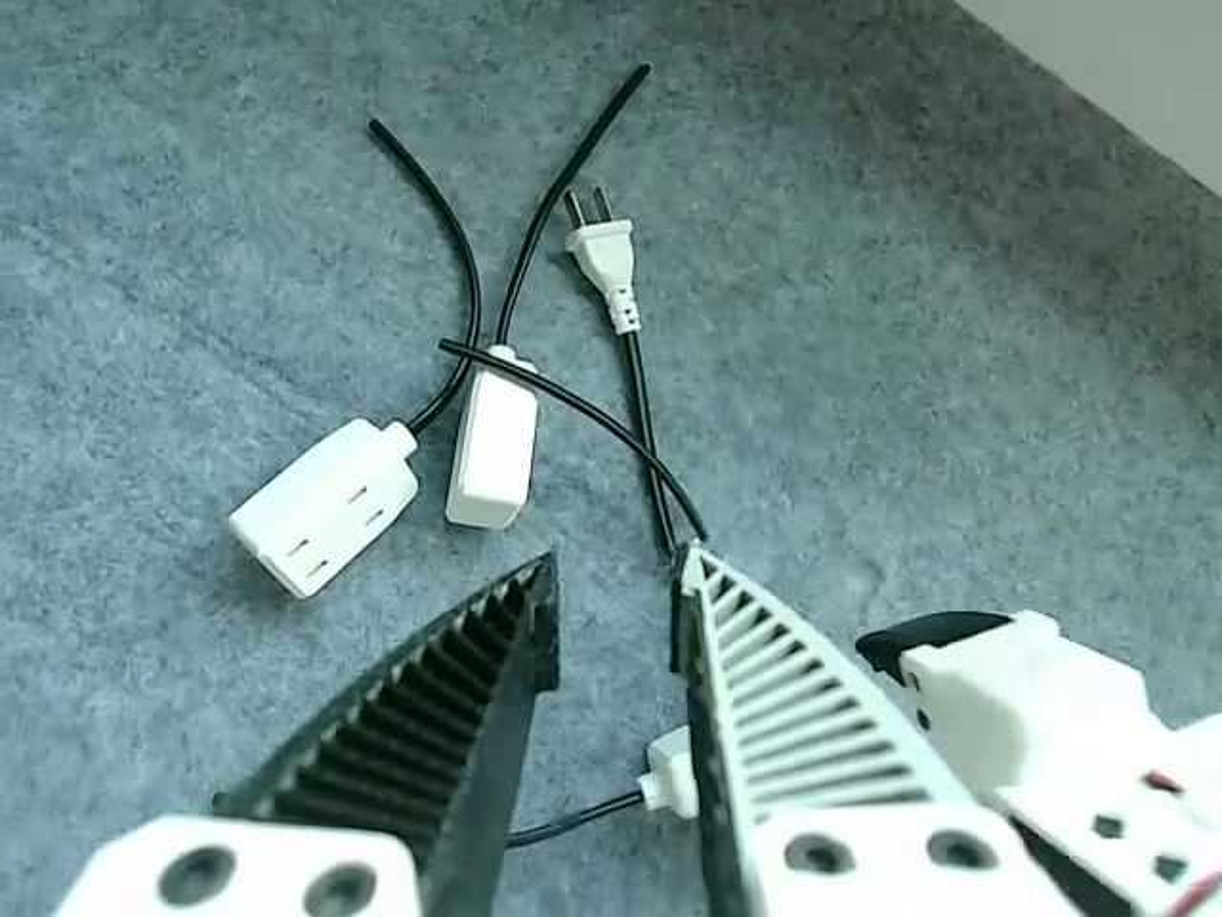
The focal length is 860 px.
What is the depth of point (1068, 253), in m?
0.36
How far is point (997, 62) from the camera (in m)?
0.37
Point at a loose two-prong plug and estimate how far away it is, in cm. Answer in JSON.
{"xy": [608, 251], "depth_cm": 30.3}
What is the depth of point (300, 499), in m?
0.24
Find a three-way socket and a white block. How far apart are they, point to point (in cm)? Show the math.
Three-way socket: at (327, 505), depth ≈ 24.5 cm
White block: at (487, 440), depth ≈ 25.7 cm
Gap in the image plane ≈ 4.7 cm
Depth gap = 25.7 - 24.5 = 1.2 cm
Straight-line distance = sqrt(gap in the image plane^2 + depth gap^2) = sqrt(4.7^2 + 1.2^2) = 4.9 cm
